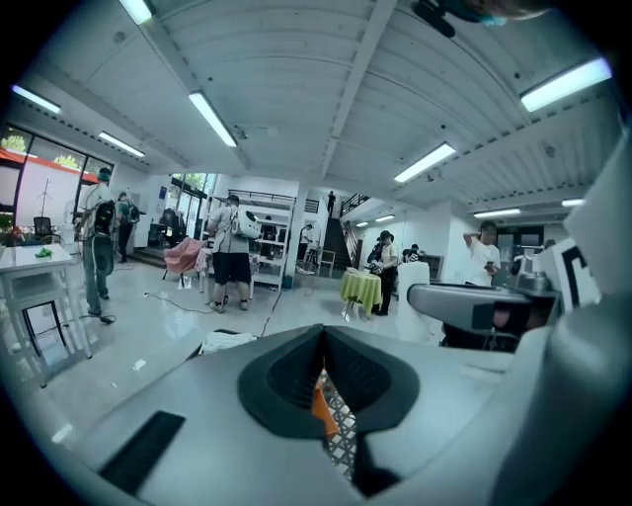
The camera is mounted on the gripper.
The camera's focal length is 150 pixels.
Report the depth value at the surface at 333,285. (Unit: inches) 160 inches
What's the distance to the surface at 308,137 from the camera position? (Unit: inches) 86 inches
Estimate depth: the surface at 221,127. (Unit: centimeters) 150 centimeters
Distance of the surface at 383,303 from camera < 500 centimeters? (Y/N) Y
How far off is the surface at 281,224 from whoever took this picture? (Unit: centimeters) 313 centimeters
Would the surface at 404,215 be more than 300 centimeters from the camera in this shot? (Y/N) Y
